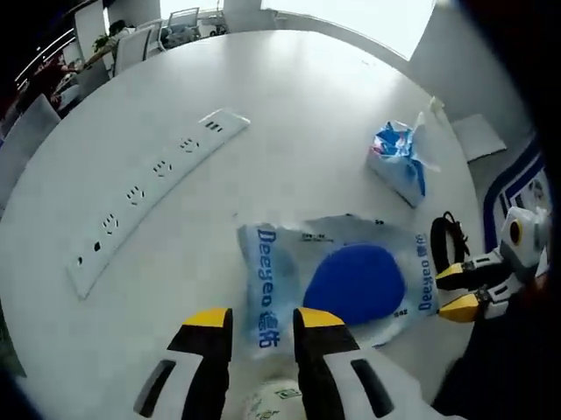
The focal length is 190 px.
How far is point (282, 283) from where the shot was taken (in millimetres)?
130

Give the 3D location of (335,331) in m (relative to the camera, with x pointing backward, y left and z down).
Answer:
(-0.081, -0.032, 0.057)

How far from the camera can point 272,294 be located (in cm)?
12.5

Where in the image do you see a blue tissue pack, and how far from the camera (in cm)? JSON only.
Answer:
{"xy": [399, 163], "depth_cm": 18.1}

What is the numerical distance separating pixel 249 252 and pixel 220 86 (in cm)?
28.7

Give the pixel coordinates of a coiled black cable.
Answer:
[443,246]

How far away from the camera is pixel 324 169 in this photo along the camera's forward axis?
19.1 cm

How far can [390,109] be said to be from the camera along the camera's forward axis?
26.8cm

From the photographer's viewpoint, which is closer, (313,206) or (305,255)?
(305,255)

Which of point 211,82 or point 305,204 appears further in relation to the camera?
point 211,82

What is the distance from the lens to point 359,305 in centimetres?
13.1

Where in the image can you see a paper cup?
(276, 404)

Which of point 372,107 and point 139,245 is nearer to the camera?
point 139,245

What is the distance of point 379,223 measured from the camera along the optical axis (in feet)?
0.52

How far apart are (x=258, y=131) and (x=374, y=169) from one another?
0.15m

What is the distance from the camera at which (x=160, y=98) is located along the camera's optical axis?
23.2 cm

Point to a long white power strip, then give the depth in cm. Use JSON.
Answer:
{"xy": [153, 197], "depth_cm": 16.5}

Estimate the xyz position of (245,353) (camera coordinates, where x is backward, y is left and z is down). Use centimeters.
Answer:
(-12.3, 2.2, 10.8)

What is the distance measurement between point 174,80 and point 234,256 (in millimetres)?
381

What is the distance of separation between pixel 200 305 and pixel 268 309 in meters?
0.06

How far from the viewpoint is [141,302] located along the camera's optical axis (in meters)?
0.13

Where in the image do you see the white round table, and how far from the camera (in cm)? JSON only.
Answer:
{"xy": [289, 96], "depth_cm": 23.9}
